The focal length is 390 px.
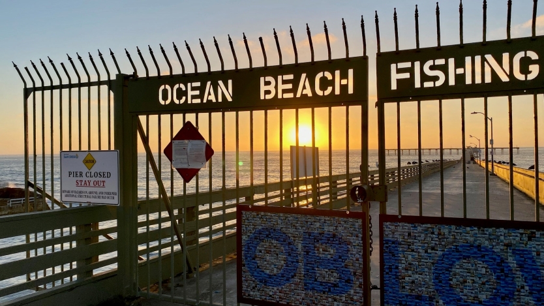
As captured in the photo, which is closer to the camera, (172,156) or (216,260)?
(172,156)

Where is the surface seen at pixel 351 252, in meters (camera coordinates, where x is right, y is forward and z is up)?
(0.79, 3.80, -0.97)

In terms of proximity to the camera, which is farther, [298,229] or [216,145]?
[216,145]

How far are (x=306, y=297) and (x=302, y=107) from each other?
200 centimetres

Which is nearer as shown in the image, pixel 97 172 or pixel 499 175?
pixel 97 172

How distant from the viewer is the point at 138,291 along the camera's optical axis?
5379 mm

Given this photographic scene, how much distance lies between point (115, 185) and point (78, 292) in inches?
55.8

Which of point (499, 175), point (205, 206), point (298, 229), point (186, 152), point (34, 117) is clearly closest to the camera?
point (298, 229)

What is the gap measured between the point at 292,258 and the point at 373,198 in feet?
3.59

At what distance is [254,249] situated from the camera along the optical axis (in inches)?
170

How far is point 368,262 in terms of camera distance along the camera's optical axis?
147 inches

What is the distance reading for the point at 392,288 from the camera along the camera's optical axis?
12.1 feet

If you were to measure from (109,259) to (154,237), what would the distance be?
981 mm

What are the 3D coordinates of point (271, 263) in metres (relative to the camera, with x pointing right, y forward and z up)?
(-0.01, 4.21, -1.21)

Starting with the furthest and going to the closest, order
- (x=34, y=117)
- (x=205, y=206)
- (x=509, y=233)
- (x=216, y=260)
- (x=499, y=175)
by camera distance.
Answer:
(x=499, y=175)
(x=205, y=206)
(x=216, y=260)
(x=34, y=117)
(x=509, y=233)

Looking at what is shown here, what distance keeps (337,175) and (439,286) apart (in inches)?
366

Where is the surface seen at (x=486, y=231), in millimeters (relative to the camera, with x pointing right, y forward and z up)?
(1874, 3379, -685)

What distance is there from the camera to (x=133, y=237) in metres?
5.43

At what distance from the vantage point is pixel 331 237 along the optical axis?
153 inches

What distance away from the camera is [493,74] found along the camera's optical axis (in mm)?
3418

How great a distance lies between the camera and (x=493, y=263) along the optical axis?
3.35 meters

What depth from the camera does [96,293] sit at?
5.16 metres

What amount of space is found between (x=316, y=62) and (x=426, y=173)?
120ft
